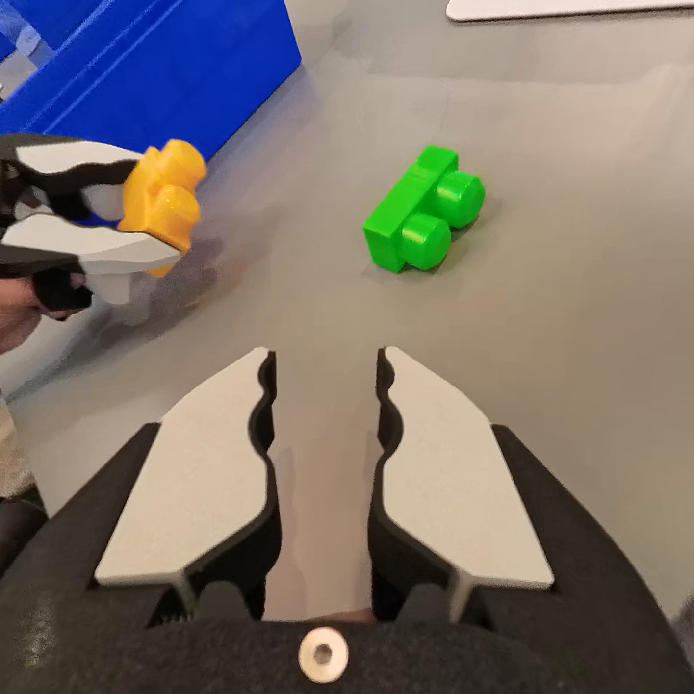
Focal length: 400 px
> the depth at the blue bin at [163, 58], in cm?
33.9 cm
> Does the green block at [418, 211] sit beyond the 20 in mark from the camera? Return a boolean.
false
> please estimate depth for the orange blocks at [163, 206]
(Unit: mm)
245 mm
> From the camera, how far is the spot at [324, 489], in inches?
7.2 in
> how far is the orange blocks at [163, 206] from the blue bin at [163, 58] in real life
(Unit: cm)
18.0 cm
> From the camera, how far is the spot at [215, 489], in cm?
7.2 cm
